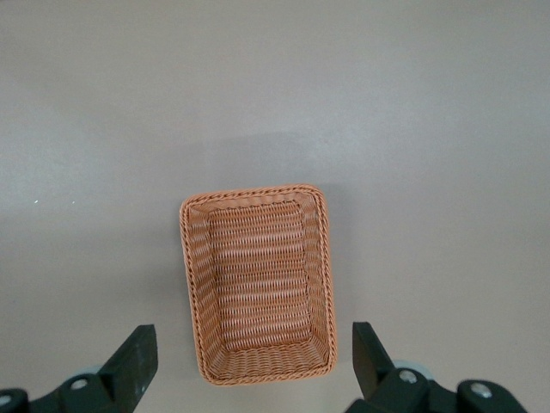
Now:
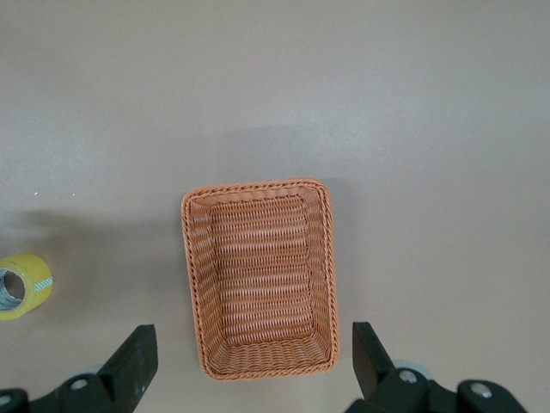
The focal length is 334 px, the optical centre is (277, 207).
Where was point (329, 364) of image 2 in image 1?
[327, 368]
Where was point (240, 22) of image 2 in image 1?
[236, 33]
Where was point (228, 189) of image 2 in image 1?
[225, 195]
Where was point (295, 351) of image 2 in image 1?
[293, 356]
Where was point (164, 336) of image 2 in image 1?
[163, 342]
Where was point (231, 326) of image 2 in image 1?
[230, 331]
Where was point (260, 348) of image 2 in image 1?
[259, 353]
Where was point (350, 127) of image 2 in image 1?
[344, 134]
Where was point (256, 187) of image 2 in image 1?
[253, 193]
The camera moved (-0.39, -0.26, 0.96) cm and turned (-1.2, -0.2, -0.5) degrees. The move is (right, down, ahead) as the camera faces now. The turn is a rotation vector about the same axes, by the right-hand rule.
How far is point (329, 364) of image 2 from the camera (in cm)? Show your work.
Match in image 1: (327, 368)
Lens distortion: small
Corrected for the turn = (327, 368) rotated by (1.2, 0.2, 0.5) degrees = (326, 360)
Parallax in y = 360 - 364 = -4 px, too small to triangulate
Estimated depth ≈ 57.1 cm
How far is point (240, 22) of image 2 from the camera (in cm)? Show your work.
Match in image 1: (236, 33)
Lens distortion: small
Corrected for the turn = (236, 33) rotated by (1.2, 0.2, 0.5) degrees = (238, 24)
Parallax in x = 238 - 240 = -2 px, too small to triangulate
Estimated depth ≈ 56.2 cm
